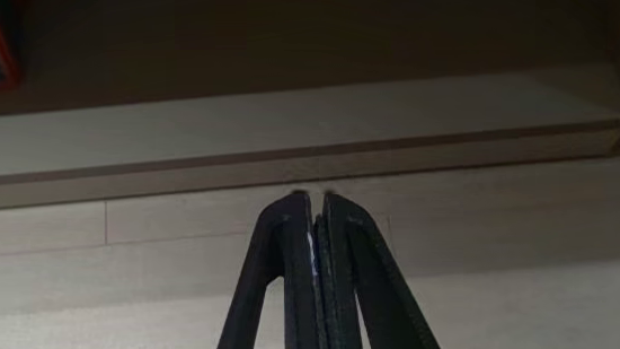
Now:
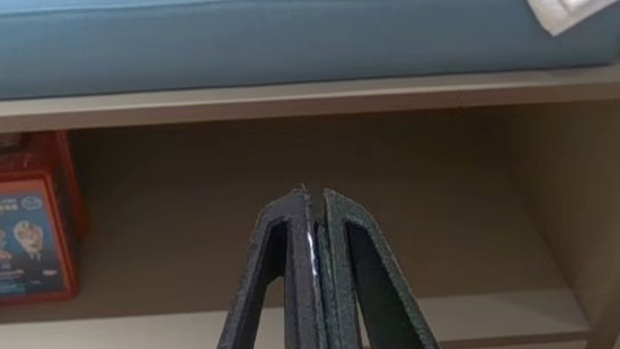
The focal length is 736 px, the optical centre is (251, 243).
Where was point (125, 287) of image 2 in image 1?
[79, 69]
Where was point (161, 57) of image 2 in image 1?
out of view
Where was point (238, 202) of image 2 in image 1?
out of view
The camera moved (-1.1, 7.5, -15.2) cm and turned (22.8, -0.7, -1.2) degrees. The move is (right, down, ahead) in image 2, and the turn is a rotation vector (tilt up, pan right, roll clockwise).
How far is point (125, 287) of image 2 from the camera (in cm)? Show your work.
Same point in image 1: (79, 69)
Lens distortion: small
Without the rotation = (79, 69) rotated by (-22.8, 0.7, 1.2) degrees = (91, 363)
Shift in y = 363 - 287 = 76 px
Pixels from centre = 363 - 243 = 120 px
Depth = (focal length * move down - pixels from centre * move ahead) / shift = (736 * 7.5 - 120 * (-15.2)) / 76 = (5520 - (-1824)) / 76 = 7344 / 76 = 96.6 cm
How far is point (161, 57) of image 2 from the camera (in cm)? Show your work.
Same point in image 1: out of view, so can't triangulate
Depth by eye ≈ 64.0 cm
